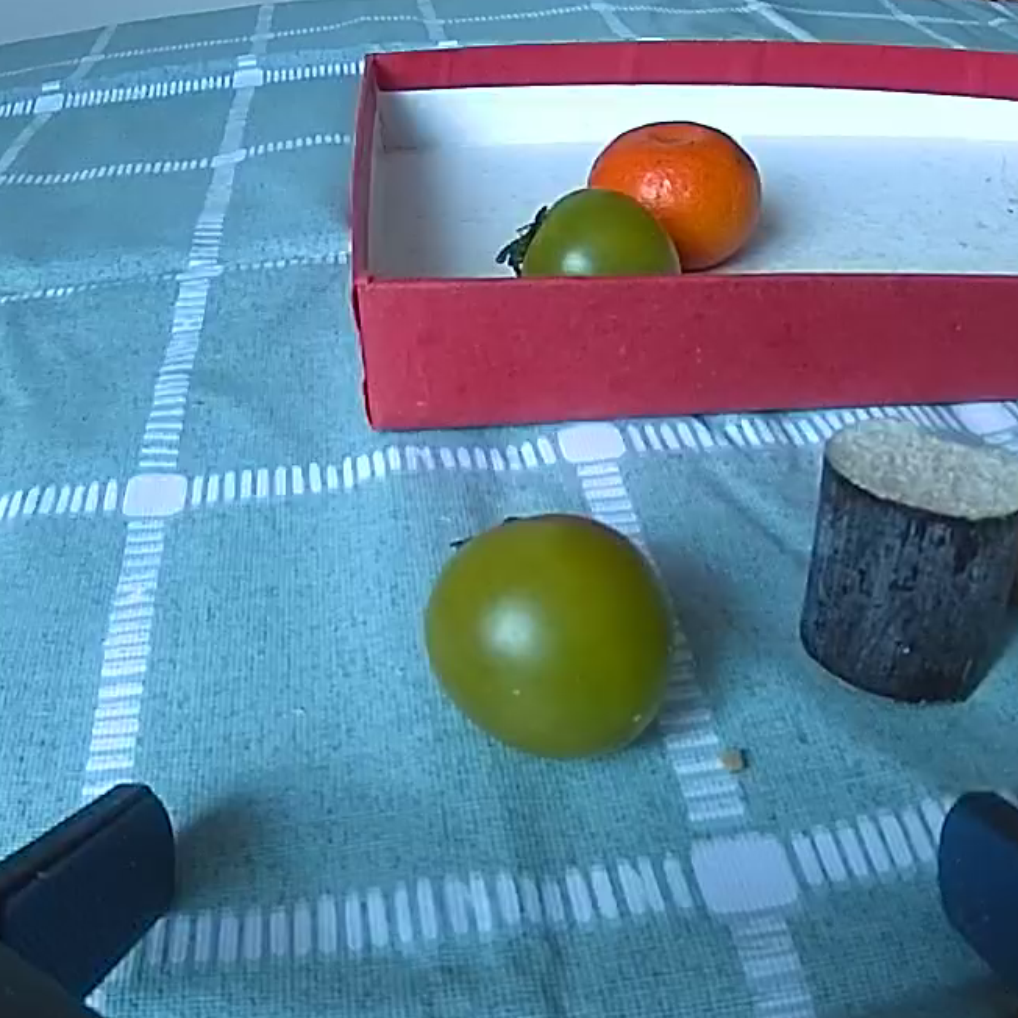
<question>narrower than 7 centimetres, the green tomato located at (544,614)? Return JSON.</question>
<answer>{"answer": true}</answer>
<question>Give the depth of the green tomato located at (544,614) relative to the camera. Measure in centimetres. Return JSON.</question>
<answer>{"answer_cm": 15.5}</answer>
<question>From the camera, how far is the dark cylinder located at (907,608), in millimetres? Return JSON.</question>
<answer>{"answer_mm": 172}</answer>
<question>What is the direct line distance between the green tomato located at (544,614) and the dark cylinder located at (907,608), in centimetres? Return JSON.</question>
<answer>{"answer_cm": 5.8}</answer>
